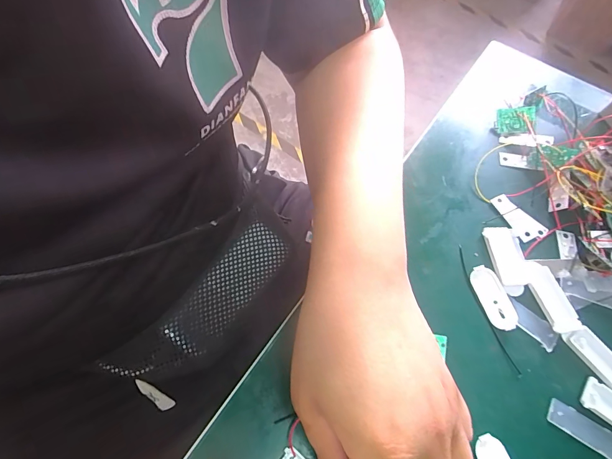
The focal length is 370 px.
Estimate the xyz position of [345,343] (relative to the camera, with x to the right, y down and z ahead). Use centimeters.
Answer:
(1.9, 5.6, 18.1)

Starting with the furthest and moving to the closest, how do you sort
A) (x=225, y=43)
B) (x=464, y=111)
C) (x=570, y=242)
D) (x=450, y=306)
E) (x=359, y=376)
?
(x=464, y=111) → (x=570, y=242) → (x=450, y=306) → (x=225, y=43) → (x=359, y=376)

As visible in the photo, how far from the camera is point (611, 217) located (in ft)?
1.04

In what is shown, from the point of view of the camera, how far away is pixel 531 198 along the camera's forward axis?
1.100ft

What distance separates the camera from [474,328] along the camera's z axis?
279 millimetres

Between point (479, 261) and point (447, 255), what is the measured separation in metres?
0.03

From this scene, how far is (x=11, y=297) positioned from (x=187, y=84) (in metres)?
0.16

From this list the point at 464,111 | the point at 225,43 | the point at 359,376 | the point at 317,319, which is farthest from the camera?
the point at 464,111

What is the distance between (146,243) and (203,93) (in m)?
0.11

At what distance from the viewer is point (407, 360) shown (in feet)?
0.61

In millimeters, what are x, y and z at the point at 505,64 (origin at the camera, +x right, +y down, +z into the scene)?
(234, -193, 433)

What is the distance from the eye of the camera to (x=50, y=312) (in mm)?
235

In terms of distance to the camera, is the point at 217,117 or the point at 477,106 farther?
the point at 477,106

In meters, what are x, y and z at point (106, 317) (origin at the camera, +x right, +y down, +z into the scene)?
(-0.146, 0.065, 0.267)

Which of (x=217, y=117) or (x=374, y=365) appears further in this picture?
(x=217, y=117)

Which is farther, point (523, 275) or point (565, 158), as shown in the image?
point (565, 158)

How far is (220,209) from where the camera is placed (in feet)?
0.99

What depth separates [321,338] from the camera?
18.9 centimetres

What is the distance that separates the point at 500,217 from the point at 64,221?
0.33 m

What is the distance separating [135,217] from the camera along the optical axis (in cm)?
24.5

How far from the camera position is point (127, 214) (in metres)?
0.24

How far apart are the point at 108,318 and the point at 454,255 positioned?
0.28 m

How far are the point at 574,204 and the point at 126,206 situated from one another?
1.183 feet
